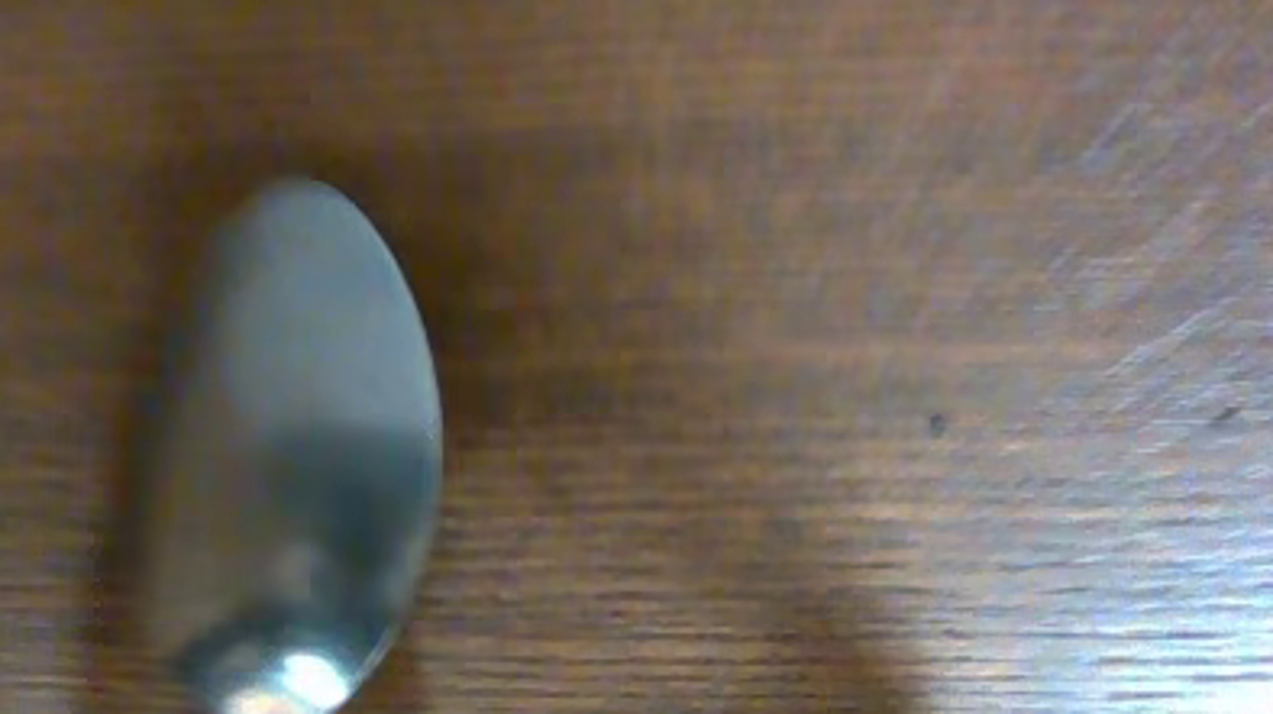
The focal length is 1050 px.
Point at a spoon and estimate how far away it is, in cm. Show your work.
Position in the image: (292, 492)
Edges: (144, 608), (395, 627)
Size in the image = √((395 - 144)² + (627 - 608)²) = 252 px
True size ≈ 2.4 cm
Distance = focal length × true size / size in the image = 1050 × 2.4 / 252 = 10.0 cm
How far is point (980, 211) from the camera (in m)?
0.092
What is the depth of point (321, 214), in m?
0.092
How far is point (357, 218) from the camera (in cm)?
9.2
